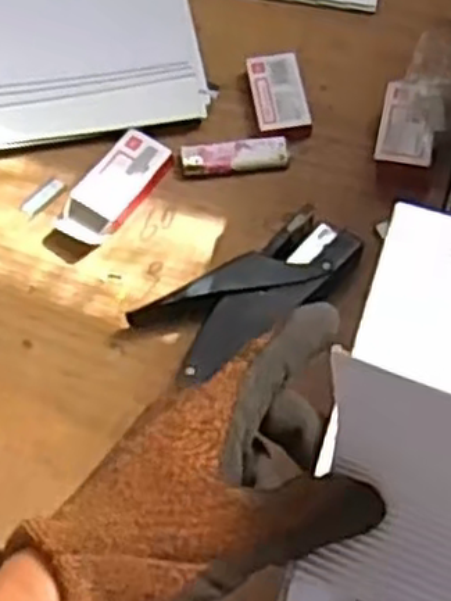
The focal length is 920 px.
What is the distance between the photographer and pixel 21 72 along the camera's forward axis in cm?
73.0

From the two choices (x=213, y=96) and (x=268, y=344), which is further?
(x=213, y=96)

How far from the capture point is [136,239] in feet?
2.084

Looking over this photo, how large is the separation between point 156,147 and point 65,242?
0.091m

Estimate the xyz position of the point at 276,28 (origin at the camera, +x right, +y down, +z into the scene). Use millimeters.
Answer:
(40, -214, 707)

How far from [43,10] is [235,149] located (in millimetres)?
234

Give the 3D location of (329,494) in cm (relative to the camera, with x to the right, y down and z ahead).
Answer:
(3.9, 7.2, 36.4)

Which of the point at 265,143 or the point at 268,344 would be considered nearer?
the point at 268,344

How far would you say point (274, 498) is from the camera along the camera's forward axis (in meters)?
0.357

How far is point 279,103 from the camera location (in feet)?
2.165

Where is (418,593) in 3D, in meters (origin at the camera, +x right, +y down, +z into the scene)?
(0.074, 0.110, 0.375)

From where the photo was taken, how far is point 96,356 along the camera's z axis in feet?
1.975

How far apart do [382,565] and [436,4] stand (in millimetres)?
487

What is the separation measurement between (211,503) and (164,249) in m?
0.305

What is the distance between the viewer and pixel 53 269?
0.629 m

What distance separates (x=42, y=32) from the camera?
0.747 m

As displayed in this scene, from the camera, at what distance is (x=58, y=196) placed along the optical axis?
647 mm

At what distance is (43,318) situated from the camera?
2.014 ft

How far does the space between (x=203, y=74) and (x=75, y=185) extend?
0.428 ft

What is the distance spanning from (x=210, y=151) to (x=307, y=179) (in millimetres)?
72
